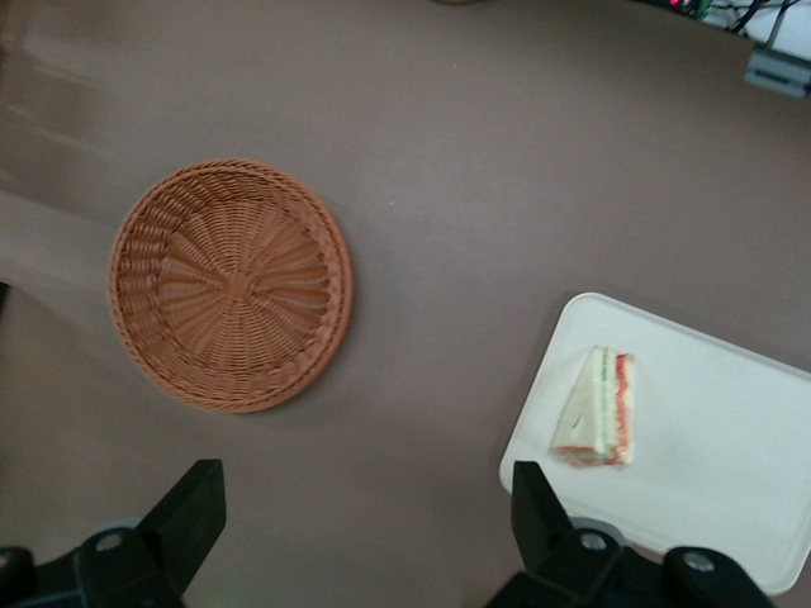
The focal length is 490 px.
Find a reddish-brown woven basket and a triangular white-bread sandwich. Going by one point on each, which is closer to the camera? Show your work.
Reddish-brown woven basket: pixel (232, 272), depth ≈ 60.8 cm
Triangular white-bread sandwich: pixel (596, 427), depth ≈ 51.0 cm
Depths: 51.0 < 60.8
Closer to the camera: triangular white-bread sandwich
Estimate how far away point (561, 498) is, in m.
0.601
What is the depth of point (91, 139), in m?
0.628
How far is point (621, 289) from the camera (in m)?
0.593
